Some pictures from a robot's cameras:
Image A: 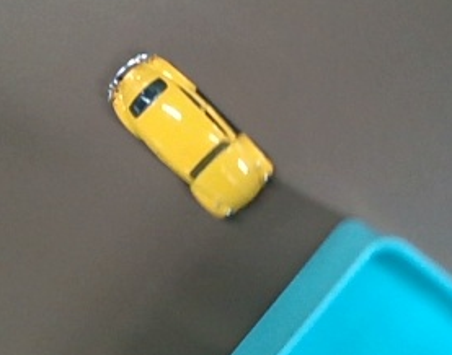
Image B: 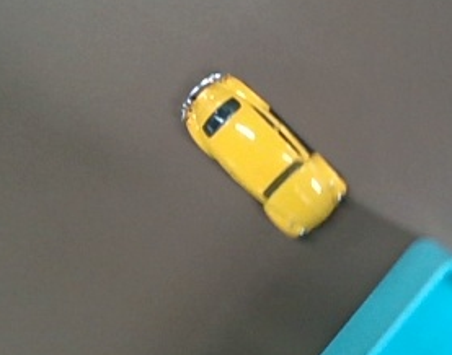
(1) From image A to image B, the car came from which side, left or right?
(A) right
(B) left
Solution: B
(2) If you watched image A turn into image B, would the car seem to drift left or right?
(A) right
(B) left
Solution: A
